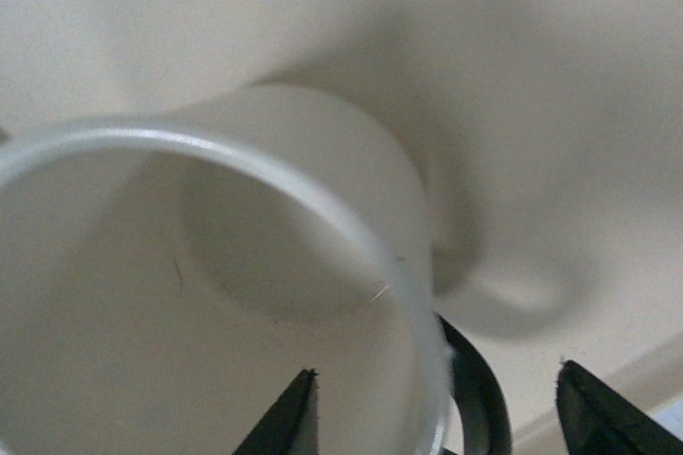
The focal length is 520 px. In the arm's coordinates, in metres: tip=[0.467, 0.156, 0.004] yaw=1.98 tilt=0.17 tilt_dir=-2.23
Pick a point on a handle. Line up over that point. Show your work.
Handle: pixel (478, 427)
Spot straight below the gripper: (413, 376)
Offset right in the image ≈ 0.017 m
Offset up in the image ≈ -0.025 m
Image right, in the arm's axes = (cos(yaw), sin(yaw)) = (cos(1.98), sin(1.98)) = (-0.398, 0.917)
Image up, in the arm's axes = (-sin(yaw), cos(yaw)) = (-0.917, -0.398)
Move = offset right × image right + offset up × image up = 0.017 × (-0.398, 0.917) + (-0.025) × (-0.917, -0.398) = (0.016, 0.026) m
New position = tip + move = (0.467, 0.156) + (0.016, 0.026) = (0.483, 0.182) m
Length of the move = √(0.016² + 0.026²) = 0.031 m
Already lined up (within 0.02 m)? 0.031 ≥ 0.02, so no
